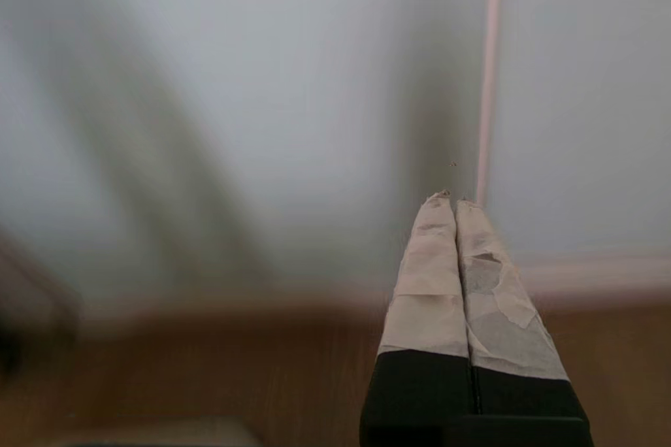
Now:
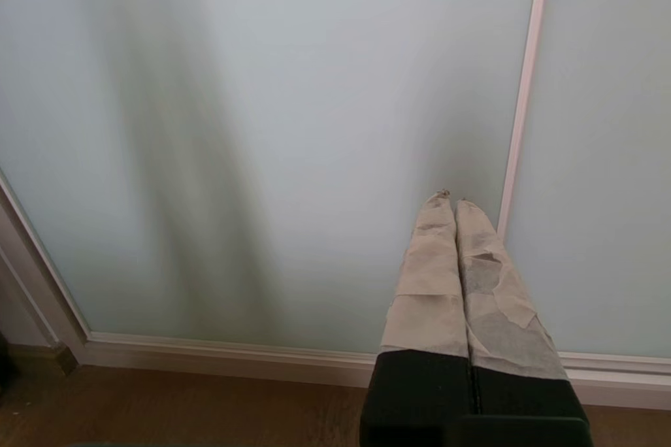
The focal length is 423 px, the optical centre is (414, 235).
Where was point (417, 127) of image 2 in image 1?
[379, 60]
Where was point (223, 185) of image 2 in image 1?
[178, 150]
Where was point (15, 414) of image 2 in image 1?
[30, 397]
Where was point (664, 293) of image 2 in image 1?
[654, 203]
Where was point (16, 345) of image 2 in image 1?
[11, 332]
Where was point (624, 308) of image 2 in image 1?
[614, 223]
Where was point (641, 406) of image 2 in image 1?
[633, 309]
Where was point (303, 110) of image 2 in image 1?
[247, 56]
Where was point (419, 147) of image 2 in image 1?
[384, 83]
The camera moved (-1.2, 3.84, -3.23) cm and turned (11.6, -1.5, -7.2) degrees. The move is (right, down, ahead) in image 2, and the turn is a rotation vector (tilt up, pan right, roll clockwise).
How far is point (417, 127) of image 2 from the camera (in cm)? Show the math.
Same point in image 1: (379, 60)
Lens distortion: small
Corrected for the turn = (379, 60) rotated by (-11.6, 1.5, 7.2) degrees = (408, 152)
Disparity in y = 152 - 127 = 25 px
Pixels from centre = 152 - 235 = -83 px
Depth = (focal length * move down - pixels from centre * move ahead) / disparity = (423 * 3.84 - (-83) * (-3.23)) / 25 = (1624.32 - 268.09) / 25 = 1356.23 / 25 = 54.2 cm
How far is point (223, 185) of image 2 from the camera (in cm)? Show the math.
Same point in image 1: (178, 150)
Lens distortion: small
Corrected for the turn = (178, 150) rotated by (-11.6, 1.5, 7.2) degrees = (205, 210)
Disparity in y = 210 - 185 = 25 px
Pixels from centre = 210 - 235 = -25 px
Depth = (focal length * move down - pixels from centre * move ahead) / disparity = (423 * 3.84 - (-25) * (-3.23)) / 25 = (1624.32 - 80.75) / 25 = 1543.57 / 25 = 61.7 cm
